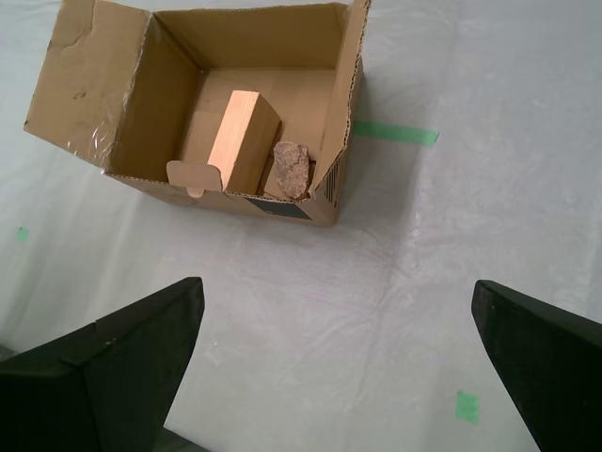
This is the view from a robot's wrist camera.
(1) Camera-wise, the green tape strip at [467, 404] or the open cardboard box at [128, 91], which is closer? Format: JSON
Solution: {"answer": "green tape strip"}
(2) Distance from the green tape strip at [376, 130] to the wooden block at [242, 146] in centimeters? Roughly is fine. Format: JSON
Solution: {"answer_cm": 15}
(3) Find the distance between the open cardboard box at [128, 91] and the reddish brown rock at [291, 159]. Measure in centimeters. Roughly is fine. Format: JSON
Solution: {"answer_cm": 19}
